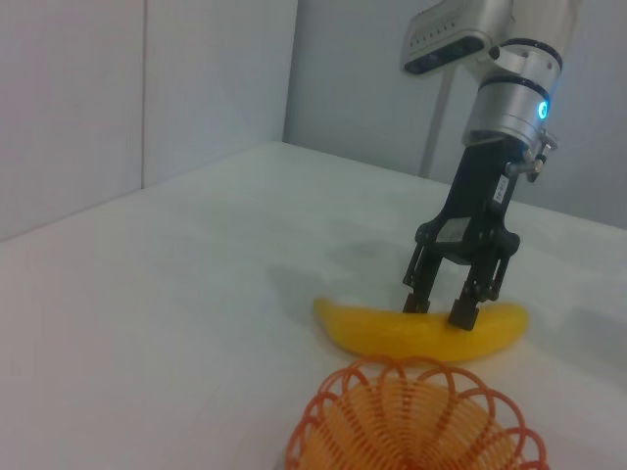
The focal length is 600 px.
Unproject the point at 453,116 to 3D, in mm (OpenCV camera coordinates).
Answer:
(214, -179, 877)

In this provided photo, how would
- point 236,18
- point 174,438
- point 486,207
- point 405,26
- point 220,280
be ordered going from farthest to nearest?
1. point 405,26
2. point 236,18
3. point 220,280
4. point 486,207
5. point 174,438

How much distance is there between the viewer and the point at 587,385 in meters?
0.46

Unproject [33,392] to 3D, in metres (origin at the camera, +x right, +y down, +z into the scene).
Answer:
(-0.167, 0.095, 0.369)

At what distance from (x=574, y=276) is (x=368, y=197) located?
0.27m

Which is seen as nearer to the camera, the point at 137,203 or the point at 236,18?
the point at 137,203

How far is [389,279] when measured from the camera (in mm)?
576

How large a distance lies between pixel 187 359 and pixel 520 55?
0.33 m

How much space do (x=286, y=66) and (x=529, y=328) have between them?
56.8cm

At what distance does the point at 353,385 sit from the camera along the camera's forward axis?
368 mm

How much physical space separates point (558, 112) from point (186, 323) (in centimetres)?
62.1

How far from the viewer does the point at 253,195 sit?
2.415 ft

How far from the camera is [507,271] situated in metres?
0.64

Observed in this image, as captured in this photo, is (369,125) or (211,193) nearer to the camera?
(211,193)

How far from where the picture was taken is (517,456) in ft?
1.09

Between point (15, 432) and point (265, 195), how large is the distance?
45.0 cm

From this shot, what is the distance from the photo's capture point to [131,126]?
0.63 m

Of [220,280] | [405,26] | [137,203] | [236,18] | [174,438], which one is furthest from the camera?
[405,26]

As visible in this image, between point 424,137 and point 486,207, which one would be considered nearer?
point 486,207

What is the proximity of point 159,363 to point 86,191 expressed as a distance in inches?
10.43

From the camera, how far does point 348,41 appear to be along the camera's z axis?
2.956ft

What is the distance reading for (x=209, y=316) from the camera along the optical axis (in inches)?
18.65

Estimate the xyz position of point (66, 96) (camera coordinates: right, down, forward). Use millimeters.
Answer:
(-216, -127, 541)
